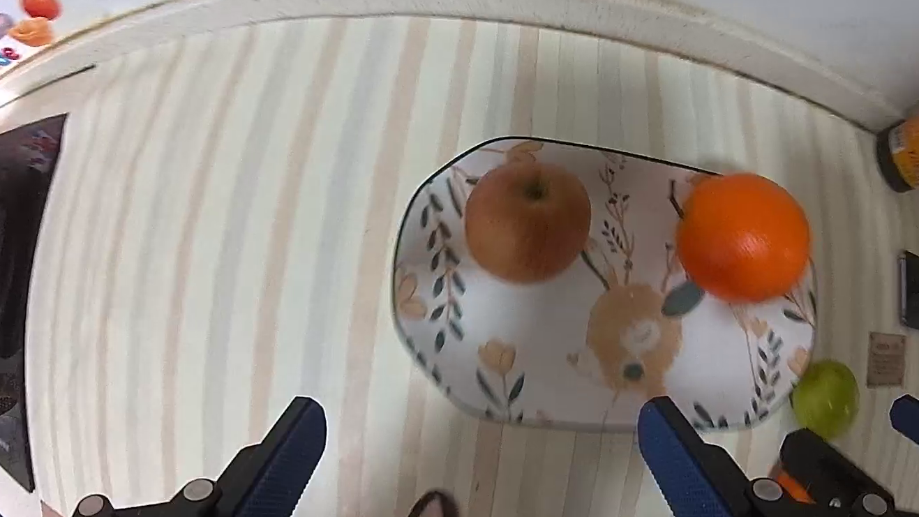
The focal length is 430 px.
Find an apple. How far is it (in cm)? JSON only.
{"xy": [529, 213], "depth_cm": 18.9}
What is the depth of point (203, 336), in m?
0.24
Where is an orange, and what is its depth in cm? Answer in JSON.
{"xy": [742, 229], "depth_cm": 18.5}
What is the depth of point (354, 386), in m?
0.24
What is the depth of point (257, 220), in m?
0.26
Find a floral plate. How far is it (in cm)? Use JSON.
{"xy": [575, 349], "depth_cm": 24.2}
